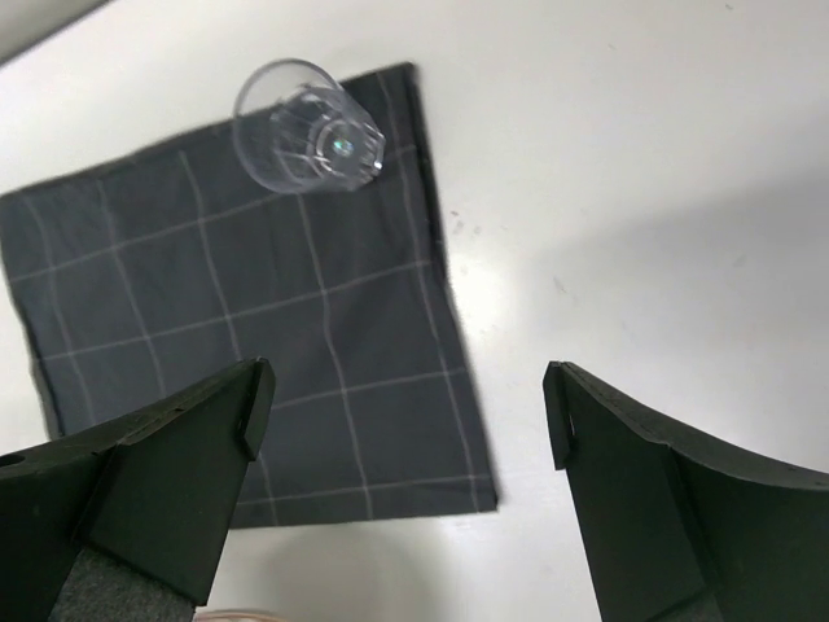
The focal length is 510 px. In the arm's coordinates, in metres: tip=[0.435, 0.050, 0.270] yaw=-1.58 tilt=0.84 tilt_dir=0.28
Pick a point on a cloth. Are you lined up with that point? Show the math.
Cloth: pixel (159, 271)
Spot straight below the gripper: (519, 308)
Error right in the image ≈ -0.325 m
Error up in the image ≈ 0.026 m
Image right, in the arm's axes = (cos(yaw), sin(yaw)) = (cos(-1.58), sin(-1.58)) = (-0.009, -1.000)
Image up, in the arm's axes = (-sin(yaw), cos(yaw)) = (1.000, -0.009)
Move = error right × image right + error up × image up = -0.325 × (-0.009, -1.000) + 0.026 × (1.000, -0.009) = (0.029, 0.325) m
Goal = tip + move = (0.435, 0.050) + (0.029, 0.325) = (0.464, 0.375) m
Length of the move = √(0.029² + 0.325²) = 0.326 m
Lined up (within 0.02 m)? 0.326 ≥ 0.02, so no
